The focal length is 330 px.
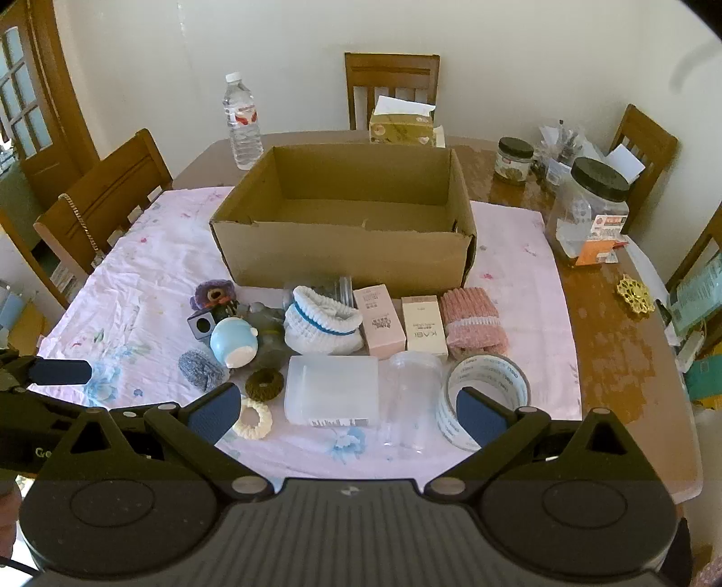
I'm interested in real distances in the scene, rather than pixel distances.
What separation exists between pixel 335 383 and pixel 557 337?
0.275 meters

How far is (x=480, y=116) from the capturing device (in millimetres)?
1189

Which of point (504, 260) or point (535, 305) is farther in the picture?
point (504, 260)

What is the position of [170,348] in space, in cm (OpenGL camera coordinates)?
(-22.6, -4.9, -38.0)

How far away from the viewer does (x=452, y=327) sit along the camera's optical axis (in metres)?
0.345

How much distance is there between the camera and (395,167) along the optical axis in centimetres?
48.7

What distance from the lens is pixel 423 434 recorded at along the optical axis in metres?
0.302

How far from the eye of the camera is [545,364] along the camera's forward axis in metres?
0.334

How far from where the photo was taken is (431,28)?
37.24 inches

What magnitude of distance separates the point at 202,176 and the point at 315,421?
0.644 meters

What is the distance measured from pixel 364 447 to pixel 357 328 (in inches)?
4.55

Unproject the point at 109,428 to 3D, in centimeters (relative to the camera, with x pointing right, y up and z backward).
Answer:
(-6.1, -3.0, -6.5)

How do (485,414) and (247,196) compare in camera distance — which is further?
(247,196)

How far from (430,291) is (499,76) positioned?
1240mm

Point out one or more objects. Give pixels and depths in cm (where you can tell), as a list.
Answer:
- empty cardboard box [348,244]: 34.8 cm
- blue-and-white toy [235,341]: 30.7 cm
- clear cup [411,398]
- white plastic box [332,391]: 29.9 cm
- tissue box [404,127]: 61.1 cm
- white sock [323,325]: 30.3 cm

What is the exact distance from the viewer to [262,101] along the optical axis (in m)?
1.349

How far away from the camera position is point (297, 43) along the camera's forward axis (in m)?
1.102

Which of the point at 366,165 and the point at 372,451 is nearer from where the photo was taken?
the point at 372,451
